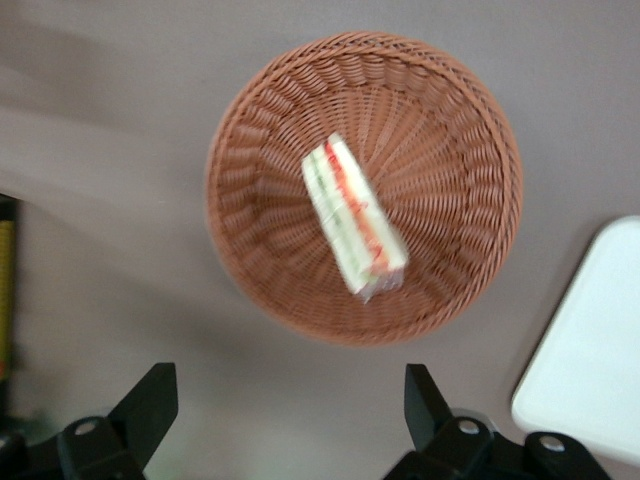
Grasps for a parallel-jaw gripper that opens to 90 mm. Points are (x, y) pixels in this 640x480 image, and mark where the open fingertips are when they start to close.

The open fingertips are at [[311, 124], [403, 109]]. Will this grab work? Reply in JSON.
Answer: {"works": false, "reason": "misses"}

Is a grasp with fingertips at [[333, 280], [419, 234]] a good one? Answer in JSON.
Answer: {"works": true}

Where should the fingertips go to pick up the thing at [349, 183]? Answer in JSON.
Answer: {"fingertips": [[324, 258], [406, 219]]}

